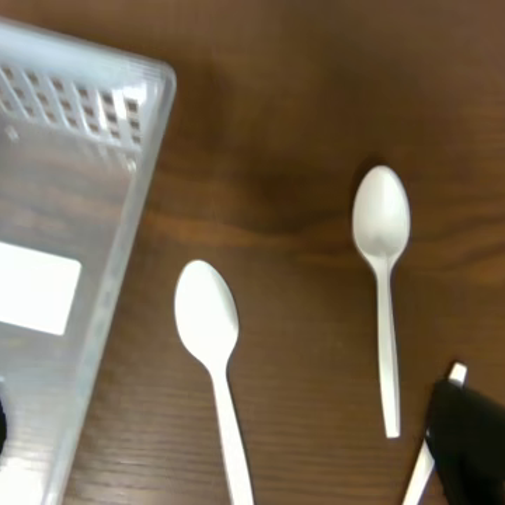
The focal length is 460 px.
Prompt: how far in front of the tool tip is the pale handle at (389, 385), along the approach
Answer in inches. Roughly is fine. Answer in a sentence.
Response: The fingertips would draw even with the pale handle at (389, 385) after a forward move of 6 inches.

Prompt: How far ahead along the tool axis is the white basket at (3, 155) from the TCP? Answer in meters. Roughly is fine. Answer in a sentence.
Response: Along the tool axis, the white basket at (3, 155) sits beyond the tool tip by 0.21 meters.

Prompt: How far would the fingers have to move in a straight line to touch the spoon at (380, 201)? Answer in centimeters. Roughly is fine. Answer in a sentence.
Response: The gap between the jaw tips and the spoon at (380, 201) is about 23 centimeters.

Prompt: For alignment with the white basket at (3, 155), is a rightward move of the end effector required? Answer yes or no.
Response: No.

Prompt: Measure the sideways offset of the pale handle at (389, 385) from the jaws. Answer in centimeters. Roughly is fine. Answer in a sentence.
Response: To line the gripper up with the pale handle at (389, 385), it needs to move 11 centimeters to the right.

